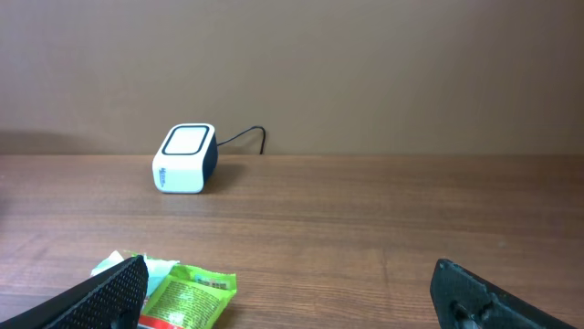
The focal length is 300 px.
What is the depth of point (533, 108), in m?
0.544
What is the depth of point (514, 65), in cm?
51.6
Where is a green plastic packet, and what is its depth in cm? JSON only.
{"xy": [187, 302], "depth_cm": 26.1}
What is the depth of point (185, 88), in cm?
60.3
